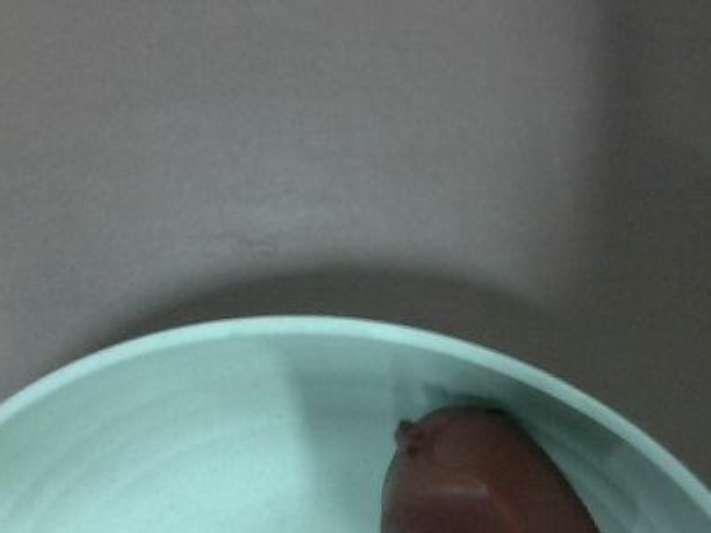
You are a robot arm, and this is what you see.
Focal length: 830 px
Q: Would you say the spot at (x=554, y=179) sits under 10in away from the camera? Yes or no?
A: yes
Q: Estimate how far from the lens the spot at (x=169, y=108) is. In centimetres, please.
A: 17.2cm
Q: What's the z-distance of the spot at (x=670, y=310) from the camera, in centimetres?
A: 16.4cm
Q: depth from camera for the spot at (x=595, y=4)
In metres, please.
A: 0.158m
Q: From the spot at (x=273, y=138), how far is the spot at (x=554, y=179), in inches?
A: 2.2in
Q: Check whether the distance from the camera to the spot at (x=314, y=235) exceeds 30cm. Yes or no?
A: no
